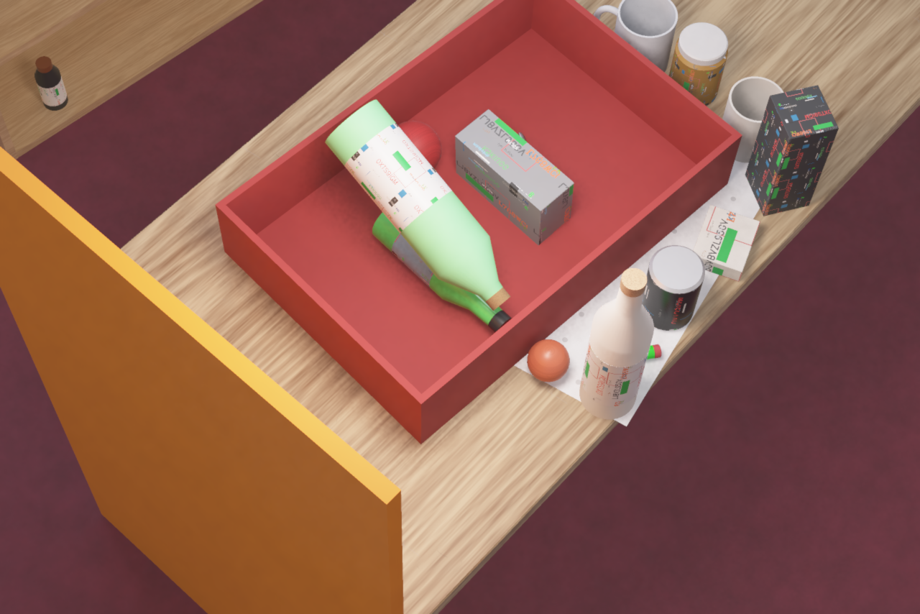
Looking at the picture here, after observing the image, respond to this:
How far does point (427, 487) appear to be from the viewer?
2082 mm

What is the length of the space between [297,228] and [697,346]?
38.18 inches

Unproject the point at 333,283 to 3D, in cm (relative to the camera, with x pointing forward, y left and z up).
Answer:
(222.3, 17.3, 3.2)

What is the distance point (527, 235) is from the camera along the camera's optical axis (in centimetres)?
226.8

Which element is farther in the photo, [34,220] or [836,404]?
[836,404]

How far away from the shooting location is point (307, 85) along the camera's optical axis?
3.22 m

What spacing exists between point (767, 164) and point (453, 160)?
17.51 inches

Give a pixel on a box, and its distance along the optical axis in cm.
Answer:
[725,241], 224.2 cm

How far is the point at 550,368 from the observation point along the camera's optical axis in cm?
211.7

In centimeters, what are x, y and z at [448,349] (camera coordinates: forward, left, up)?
(217.7, 1.5, -5.7)

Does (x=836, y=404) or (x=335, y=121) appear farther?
(x=836, y=404)

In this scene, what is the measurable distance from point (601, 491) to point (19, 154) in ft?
4.24

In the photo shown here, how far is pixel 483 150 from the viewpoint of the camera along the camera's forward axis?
222.3 centimetres

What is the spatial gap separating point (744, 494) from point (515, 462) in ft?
2.74

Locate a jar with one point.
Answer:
(700, 60)

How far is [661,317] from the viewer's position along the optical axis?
2.17 metres

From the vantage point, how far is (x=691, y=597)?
271.9cm

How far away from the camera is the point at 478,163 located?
7.332 ft

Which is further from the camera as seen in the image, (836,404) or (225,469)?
(836,404)
